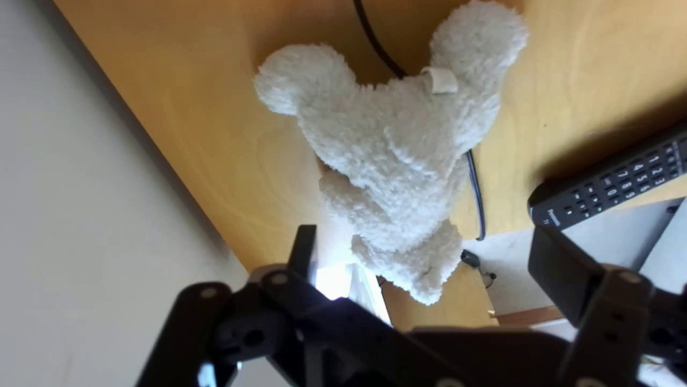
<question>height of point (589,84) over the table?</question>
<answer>0 mm</answer>
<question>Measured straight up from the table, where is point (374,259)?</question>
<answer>60 mm</answer>
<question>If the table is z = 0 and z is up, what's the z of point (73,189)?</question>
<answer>46 mm</answer>
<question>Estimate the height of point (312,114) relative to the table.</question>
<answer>47 mm</answer>
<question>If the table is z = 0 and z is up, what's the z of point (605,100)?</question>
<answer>0 mm</answer>
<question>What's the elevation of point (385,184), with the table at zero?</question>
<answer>79 mm</answer>
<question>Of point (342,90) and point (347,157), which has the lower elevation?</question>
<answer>point (342,90)</answer>
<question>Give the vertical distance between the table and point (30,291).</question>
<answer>104 mm</answer>
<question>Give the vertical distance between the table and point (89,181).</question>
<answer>35 mm</answer>
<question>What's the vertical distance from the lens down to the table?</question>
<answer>221 mm</answer>
